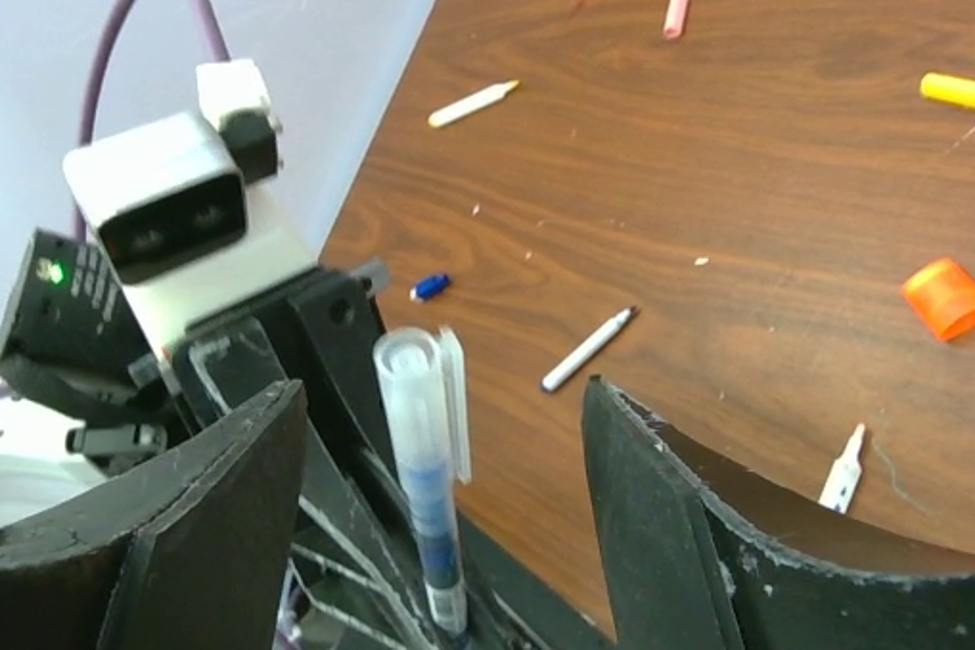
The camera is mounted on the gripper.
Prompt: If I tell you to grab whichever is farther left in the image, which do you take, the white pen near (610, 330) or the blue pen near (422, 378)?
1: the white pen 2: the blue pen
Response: 2

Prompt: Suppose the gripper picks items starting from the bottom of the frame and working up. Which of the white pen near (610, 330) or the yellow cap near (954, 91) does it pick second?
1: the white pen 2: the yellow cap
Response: 2

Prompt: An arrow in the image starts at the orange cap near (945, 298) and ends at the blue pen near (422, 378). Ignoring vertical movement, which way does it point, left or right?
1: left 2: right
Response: 1

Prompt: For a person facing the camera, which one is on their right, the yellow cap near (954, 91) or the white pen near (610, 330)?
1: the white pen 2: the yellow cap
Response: 1

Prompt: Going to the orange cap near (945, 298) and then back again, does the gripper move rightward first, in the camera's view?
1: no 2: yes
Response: 2

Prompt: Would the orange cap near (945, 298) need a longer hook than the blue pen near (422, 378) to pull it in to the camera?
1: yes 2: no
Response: 1

